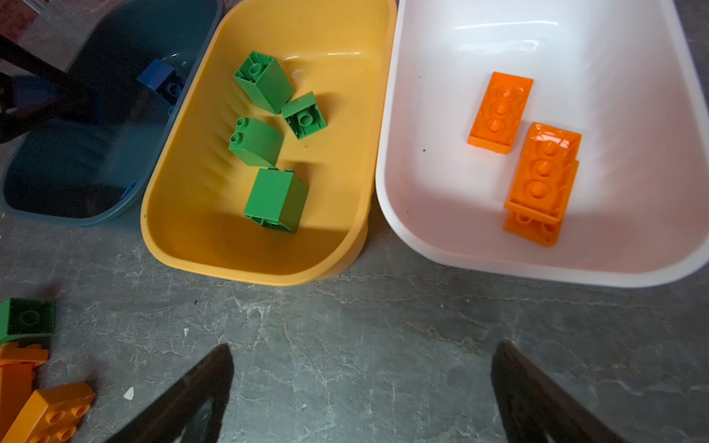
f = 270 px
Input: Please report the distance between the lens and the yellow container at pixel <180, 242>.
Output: Looks like 19.8 centimetres.
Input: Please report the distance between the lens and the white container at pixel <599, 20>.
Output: Looks like 19.9 centimetres.
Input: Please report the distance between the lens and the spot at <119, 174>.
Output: Looks like 29.5 centimetres.
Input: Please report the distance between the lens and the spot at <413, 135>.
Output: Looks like 22.8 centimetres.
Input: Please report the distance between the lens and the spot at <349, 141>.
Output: Looks like 24.3 centimetres.
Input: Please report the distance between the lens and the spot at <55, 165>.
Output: Looks like 26.3 centimetres.
